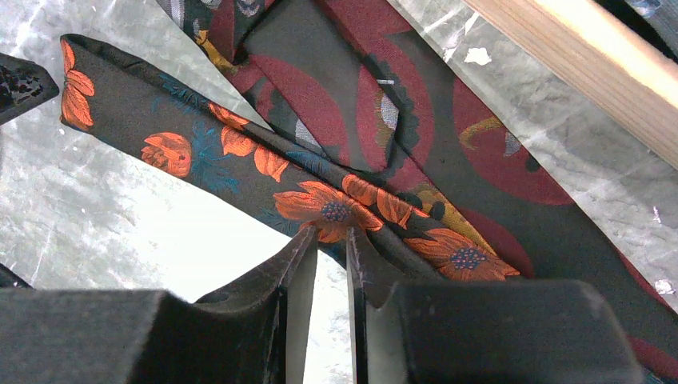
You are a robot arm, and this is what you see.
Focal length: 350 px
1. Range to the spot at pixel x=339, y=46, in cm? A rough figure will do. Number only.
12
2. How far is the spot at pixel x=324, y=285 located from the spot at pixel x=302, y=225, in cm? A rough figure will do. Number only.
4
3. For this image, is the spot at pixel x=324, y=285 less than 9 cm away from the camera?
No
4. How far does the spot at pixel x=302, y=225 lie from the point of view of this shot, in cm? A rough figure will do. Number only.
15
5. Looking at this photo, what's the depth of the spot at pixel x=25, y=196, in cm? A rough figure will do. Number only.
20
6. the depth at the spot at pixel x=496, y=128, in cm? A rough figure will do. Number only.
12
